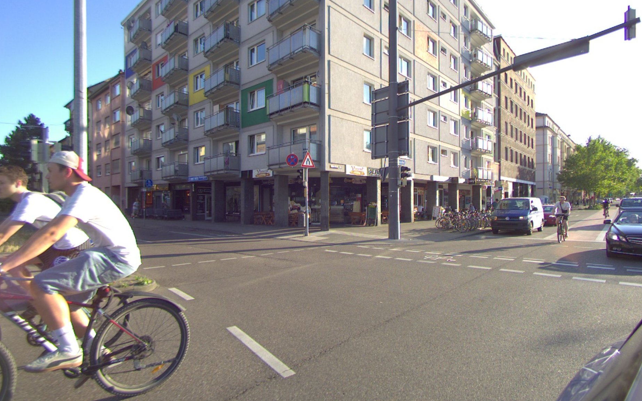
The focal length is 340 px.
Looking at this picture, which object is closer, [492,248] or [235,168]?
[492,248]

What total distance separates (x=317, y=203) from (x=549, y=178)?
6101 centimetres

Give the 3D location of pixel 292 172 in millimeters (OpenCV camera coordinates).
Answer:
(-1633, -1557, 19802)

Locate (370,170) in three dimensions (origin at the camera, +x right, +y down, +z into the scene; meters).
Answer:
(3.00, -1.75, 20.81)

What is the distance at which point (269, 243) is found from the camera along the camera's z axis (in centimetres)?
1401

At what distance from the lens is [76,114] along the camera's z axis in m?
52.9

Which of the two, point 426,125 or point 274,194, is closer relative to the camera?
point 274,194

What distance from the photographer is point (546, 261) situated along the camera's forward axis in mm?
8840

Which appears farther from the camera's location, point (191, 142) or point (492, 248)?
point (191, 142)

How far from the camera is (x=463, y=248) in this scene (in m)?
11.7

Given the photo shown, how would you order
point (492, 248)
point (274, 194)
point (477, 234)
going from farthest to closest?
1. point (274, 194)
2. point (477, 234)
3. point (492, 248)

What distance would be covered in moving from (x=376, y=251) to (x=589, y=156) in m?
69.3

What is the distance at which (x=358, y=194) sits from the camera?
25124 mm

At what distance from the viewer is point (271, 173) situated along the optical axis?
20.8m

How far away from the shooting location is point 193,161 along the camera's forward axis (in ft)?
90.0

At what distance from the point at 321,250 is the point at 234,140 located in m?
15.4

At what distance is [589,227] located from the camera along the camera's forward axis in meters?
21.1

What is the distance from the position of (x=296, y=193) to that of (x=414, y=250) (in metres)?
14.0

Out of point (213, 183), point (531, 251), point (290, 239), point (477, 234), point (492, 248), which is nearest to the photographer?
point (531, 251)

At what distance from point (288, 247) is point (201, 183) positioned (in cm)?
1876

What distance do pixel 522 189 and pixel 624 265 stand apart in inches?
1936

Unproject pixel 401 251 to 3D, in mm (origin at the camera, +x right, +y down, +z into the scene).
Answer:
(2602, 1599, 11153)

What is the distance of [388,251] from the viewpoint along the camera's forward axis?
37.0 ft
